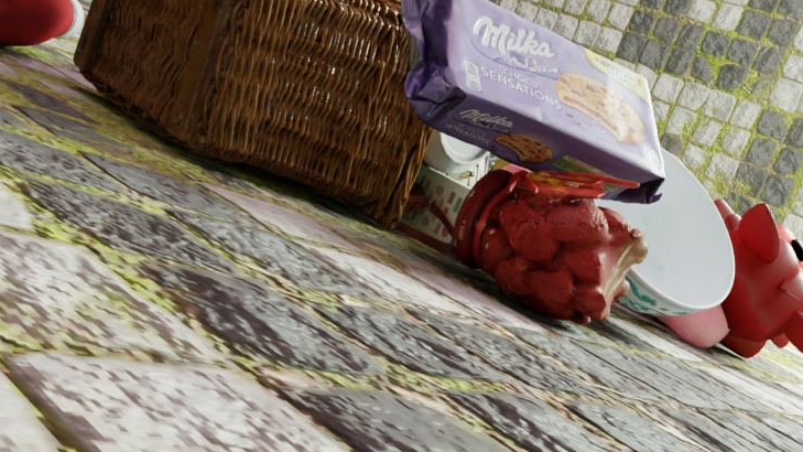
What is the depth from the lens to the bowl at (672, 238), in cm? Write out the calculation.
Opposite edges: (663, 149), (698, 311)
Actual span parallel to the image plane ≈ 12.7 cm
Span in pixels = √((698 - 663)² + (311 - 149)²) = 166 px
Focal length ≈ 1010 px
Distance from the camera = focal length × actual span / span in pixels = 1010 × 12.7 / 166 = 77.3 cm
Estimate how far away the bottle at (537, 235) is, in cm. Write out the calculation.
Opposite edges: (469, 192), (624, 289)
Actual span parallel to the image plane ≈ 11.7 cm
Span in pixels = √((624 - 469)² + (289 - 192)²) = 183 px
Distance from the camera = focal length × actual span / span in pixels = 1010 × 11.7 / 183 = 64.6 cm
